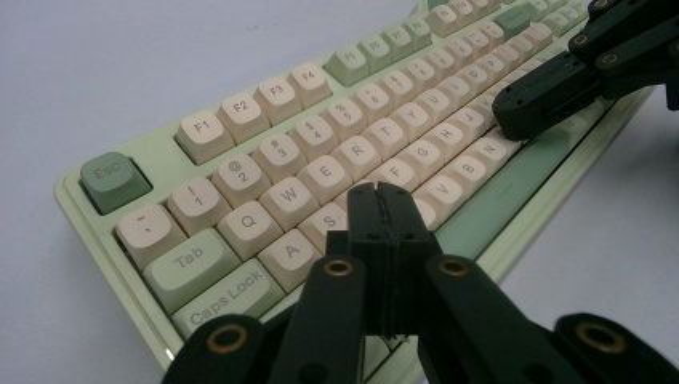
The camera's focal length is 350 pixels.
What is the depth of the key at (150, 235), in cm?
12.1
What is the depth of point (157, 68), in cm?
22.0
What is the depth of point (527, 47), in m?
0.223
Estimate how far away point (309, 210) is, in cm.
13.7
